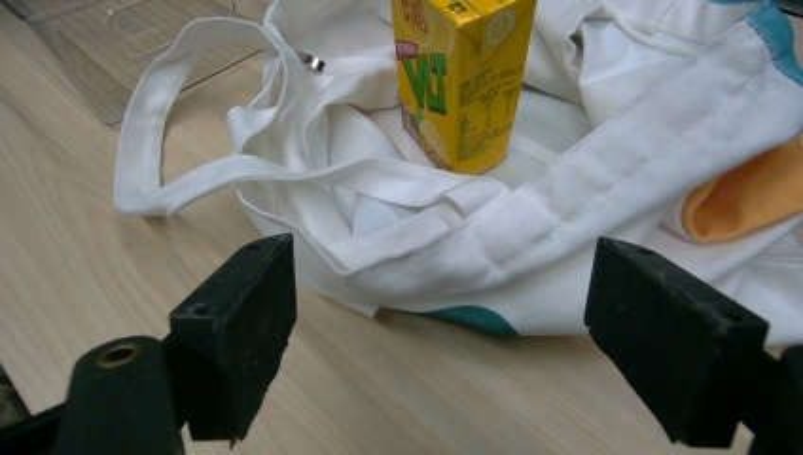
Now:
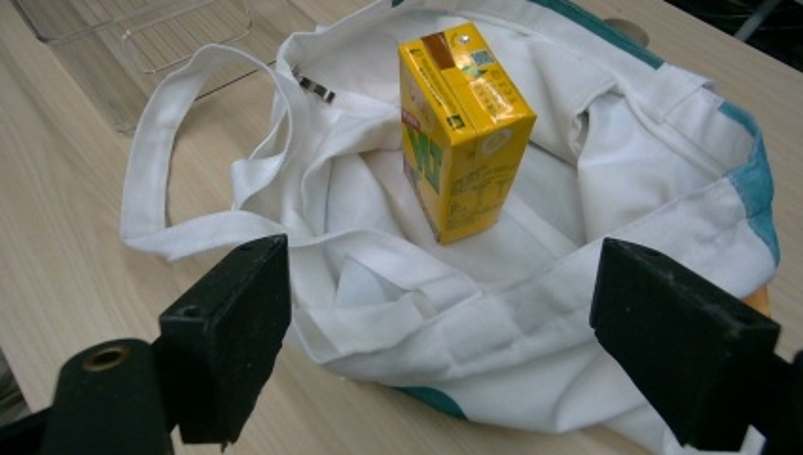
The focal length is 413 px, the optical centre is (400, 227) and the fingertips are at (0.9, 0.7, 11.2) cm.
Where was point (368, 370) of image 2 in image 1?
[399, 282]
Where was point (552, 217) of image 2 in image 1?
[560, 147]
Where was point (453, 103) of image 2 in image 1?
out of view
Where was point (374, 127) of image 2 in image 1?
[369, 76]
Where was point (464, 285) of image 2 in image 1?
[489, 184]
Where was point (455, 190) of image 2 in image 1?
[464, 98]
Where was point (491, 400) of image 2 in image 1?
[538, 306]
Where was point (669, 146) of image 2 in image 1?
[668, 51]
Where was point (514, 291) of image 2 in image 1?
[543, 176]
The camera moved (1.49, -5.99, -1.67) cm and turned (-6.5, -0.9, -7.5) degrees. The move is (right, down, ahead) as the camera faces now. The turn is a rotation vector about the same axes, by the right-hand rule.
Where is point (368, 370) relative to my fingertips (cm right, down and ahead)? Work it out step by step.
Match in image 1: (399, 282)
Lens distortion: small
Without the rotation = (399, 282) rotated by (6.5, 0.9, 7.5) degrees = (401, 235)
Shift in y = 235 - 370 = -135 px
Pixels from centre = 235 - 227 = 8 px
Depth = (focal length * move down - pixels from centre * move ahead) / shift = (413 * (-5.99) - 8 * (-1.67)) / (-135) = (-2473.87 - (-13.36)) / (-135) = -2460.51 / (-135) = 18.2 cm
Right of the camera = (x - centre x) * depth / focal length = (368 - 400) * 18.2 / 413 = -1.4 cm
Down from the camera = (y - centre y) * depth / focal length = (370 - 227) * 18.2 / 413 = 6.3 cm
From the fingertips = (right, down, depth) - fingertips = (-1.4, 6.3, 18.2) - (0.9, 0.7, 11.2) = (-2.3, 5.6, 7.0) cm
If I closed now, would that point be between the fingertips? no
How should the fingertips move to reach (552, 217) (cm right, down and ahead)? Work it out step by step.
Match in image 1: (560, 147)
Lens distortion: small
Without the rotation = (560, 147) rotated by (6.5, 0.9, 7.5) degrees = (584, 120)
Shift in y = 120 - 217 = -97 px
Pixels from centre = 120 - 227 = -107 px
Depth = (focal length * move down - pixels from centre * move ahead) / shift = (413 * (-5.99) - (-107) * (-1.67)) / (-97) = (-2473.87 - 178.69) / (-97) = -2652.56 / (-97) = 27.3 cm
Right of the camera = (x - centre x) * depth / focal length = (552 - 400) * 27.3 / 413 = 10.0 cm
Down from the camera = (y - centre y) * depth / focal length = (217 - 227) * 27.3 / 413 = -0.7 cm
From the fingertips = (right, down, depth) - fingertips = (10.0, -0.7, 27.3) - (0.9, 0.7, 11.2) = (9.1, -1.4, 16.1) cm
If I closed now, would that point be between the fingertips? no
